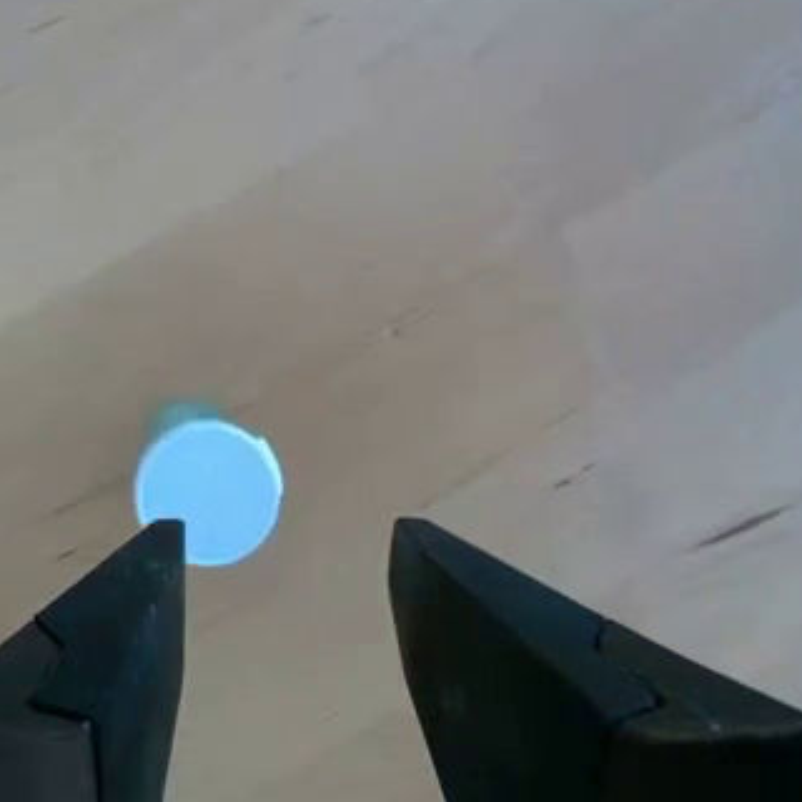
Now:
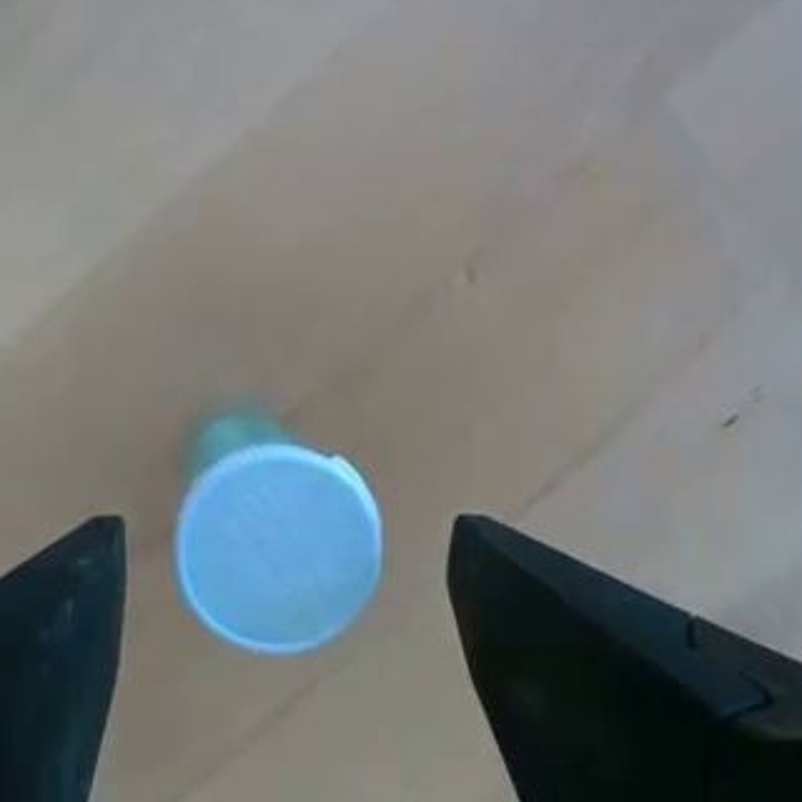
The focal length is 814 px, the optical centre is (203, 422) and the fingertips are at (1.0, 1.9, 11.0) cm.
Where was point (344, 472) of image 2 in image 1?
[264, 449]
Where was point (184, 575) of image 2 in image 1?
[139, 509]
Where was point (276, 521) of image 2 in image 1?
[210, 475]
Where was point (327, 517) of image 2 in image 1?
[246, 478]
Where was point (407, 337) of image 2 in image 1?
[336, 366]
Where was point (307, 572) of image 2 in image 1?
[223, 515]
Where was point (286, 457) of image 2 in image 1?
[226, 431]
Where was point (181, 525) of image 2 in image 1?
[139, 473]
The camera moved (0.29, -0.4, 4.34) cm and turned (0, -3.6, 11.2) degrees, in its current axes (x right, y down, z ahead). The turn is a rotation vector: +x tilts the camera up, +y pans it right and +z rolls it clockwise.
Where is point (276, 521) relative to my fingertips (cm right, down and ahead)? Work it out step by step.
Same point in image 1: (210, 475)
Lens distortion: small
With the camera's turn undone = (210, 475) rotated by (0, 3.6, -11.2) degrees = (271, 468)
Parallax in y = 468 - 521 = -53 px
Pixels from centre = 468 - 422 = 46 px
Depth = (focal length × move down - pixels from centre × move ahead) / parallax = (814 × (-0.4) - 46 × 4.34) / (-53) = (-325.6 - 199.64) / (-53) = -525.24 / (-53) = 9.9 cm
Right of the camera = (x - centre x) × depth / focal length = (276 - 203) × 9.9 / 814 = 0.9 cm
Down from the camera = (y - centre y) × depth / focal length = (521 - 422) × 9.9 / 814 = 1.2 cm
From the fingertips = (right, down, depth) - fingertips = (0.9, 1.2, 9.9) - (1.0, 1.9, 11.0) = (-0.1, -0.7, -1.1) cm
Between the fingers? maybe
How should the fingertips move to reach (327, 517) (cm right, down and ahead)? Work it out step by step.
Same point in image 1: (246, 478)
Lens distortion: small
With the camera's turn undone = (246, 478) rotated by (0, 3.6, -11.2) degrees = (307, 464)
Parallax in y = 464 - 517 = -53 px
Pixels from centre = 464 - 422 = 42 px
Depth = (focal length × move down - pixels from centre × move ahead) / parallax = (814 × (-0.4) - 42 × 4.34) / (-53) = (-325.6 - 182.28) / (-53) = -507.88 / (-53) = 9.6 cm
Right of the camera = (x - centre x) × depth / focal length = (327 - 203) × 9.6 / 814 = 1.5 cm
Down from the camera = (y - centre y) × depth / focal length = (517 - 422) × 9.6 / 814 = 1.1 cm
From the fingertips = (right, down, depth) - fingertips = (1.5, 1.1, 9.6) - (1.0, 1.9, 11.0) = (0.5, -0.8, -1.4) cm
Between the fingers? maybe
